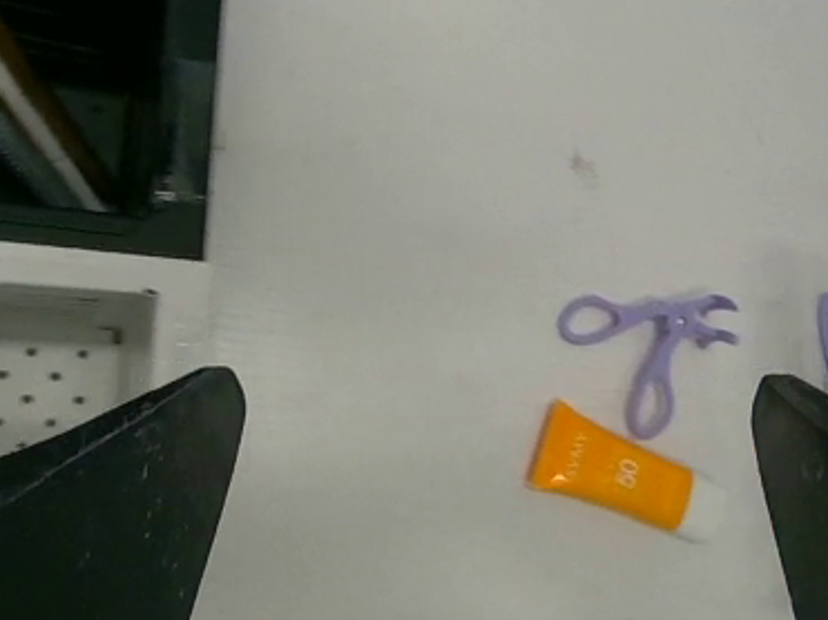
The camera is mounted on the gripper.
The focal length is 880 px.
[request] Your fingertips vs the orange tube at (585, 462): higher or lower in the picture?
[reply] In the picture, the fingertips appear higher than the orange tube at (585, 462).
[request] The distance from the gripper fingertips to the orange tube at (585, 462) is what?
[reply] The distance from the fingertips to the orange tube at (585, 462) is 30.2 cm.
